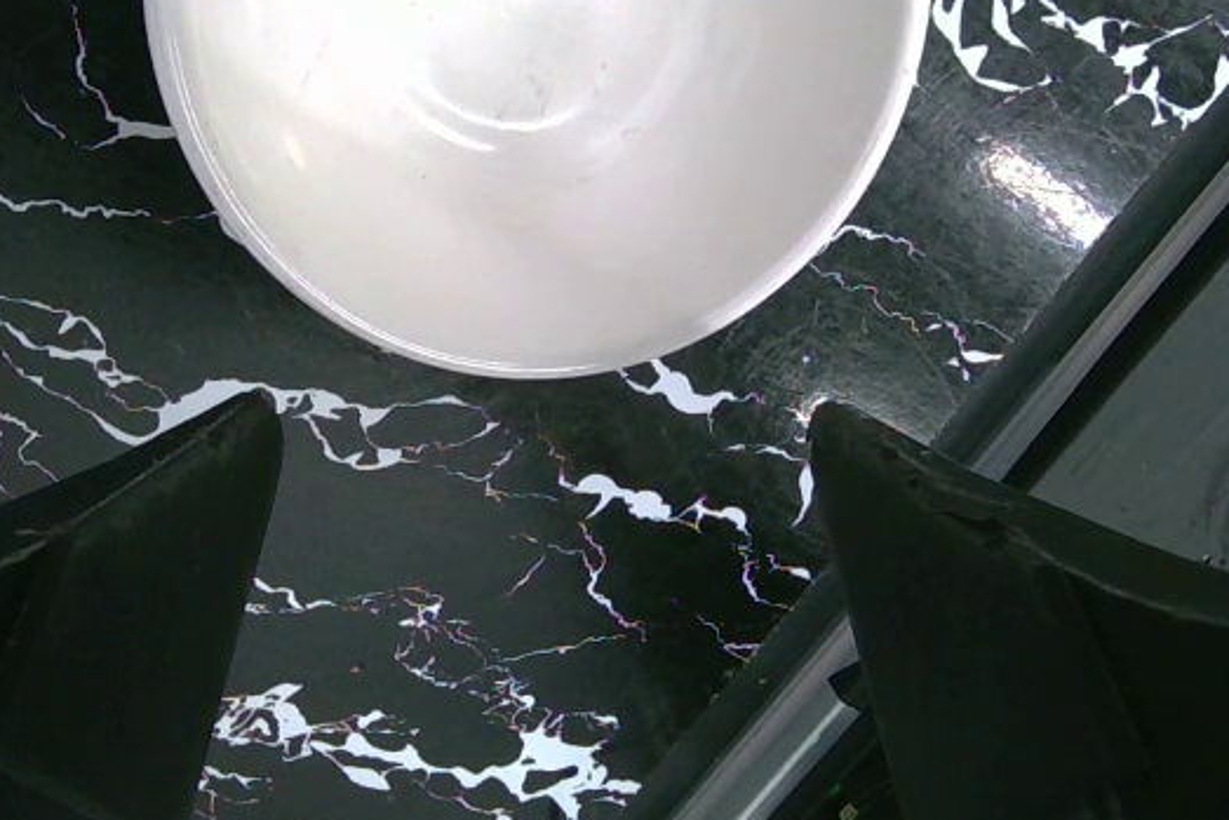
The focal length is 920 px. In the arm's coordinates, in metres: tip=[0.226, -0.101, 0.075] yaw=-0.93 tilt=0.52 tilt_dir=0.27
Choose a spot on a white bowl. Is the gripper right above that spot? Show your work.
White bowl: at (539, 19)
Spot straight below the gripper: (539, 396)
Error right in the picture ≈ 0.009 m
Error up in the picture ≈ 0.057 m
Picture right, in the arm's axes = (cos(yaw), sin(yaw)) = (cos(-0.93), sin(-0.93)) = (0.598, -0.802)
Picture up, in the arm's axes = (-sin(yaw), cos(yaw)) = (0.802, 0.598)
Move = error right × picture right + error up × picture up = 0.009 × (0.598, -0.802) + 0.057 × (0.802, 0.598) = (0.051, 0.027) m
Target = tip + move = (0.226, -0.101) + (0.051, 0.027) = (0.277, -0.074) m
Length of the move = √(0.051² + 0.027²) = 0.058 m
Lined up (within 0.02 m)? 0.058 ≥ 0.02, so no
